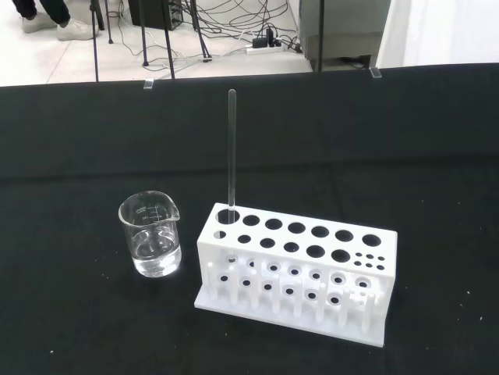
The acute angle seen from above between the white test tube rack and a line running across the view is 15°.
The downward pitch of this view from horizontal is 41°.
